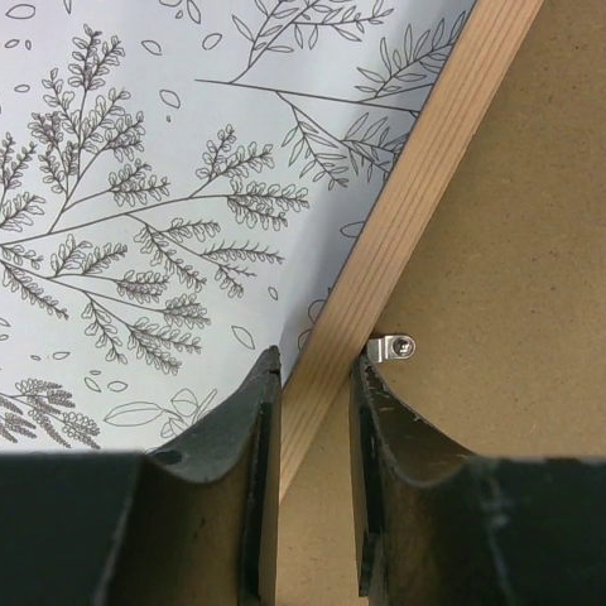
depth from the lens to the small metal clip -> approx. 15.6cm
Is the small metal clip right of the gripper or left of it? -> right
